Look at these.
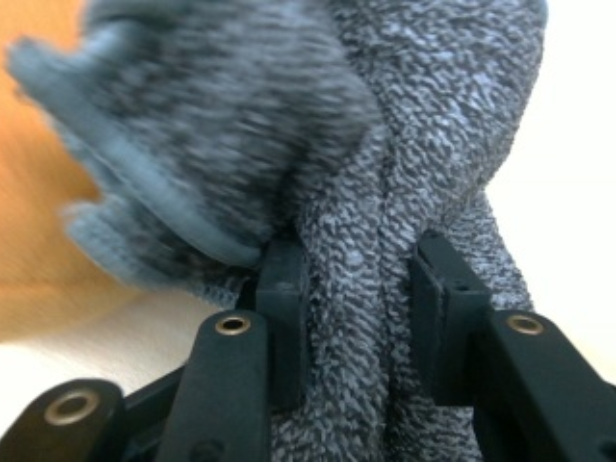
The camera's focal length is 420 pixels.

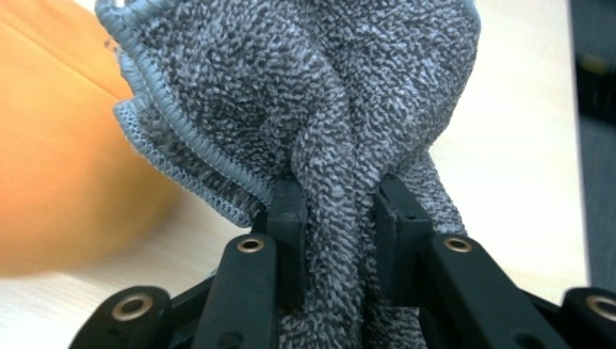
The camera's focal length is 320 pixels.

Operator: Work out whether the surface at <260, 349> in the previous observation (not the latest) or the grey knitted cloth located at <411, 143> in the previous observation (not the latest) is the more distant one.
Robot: The grey knitted cloth located at <411, 143> in the previous observation (not the latest)
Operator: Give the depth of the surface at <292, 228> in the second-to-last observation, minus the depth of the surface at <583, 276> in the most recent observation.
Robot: -3.7 in
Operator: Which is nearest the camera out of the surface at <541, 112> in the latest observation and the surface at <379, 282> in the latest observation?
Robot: The surface at <379, 282> in the latest observation
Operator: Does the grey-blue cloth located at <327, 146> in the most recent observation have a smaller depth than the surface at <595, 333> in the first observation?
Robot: Yes
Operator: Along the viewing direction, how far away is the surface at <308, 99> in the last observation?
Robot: 3.3 in
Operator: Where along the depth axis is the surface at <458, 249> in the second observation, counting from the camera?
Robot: 2.7 in
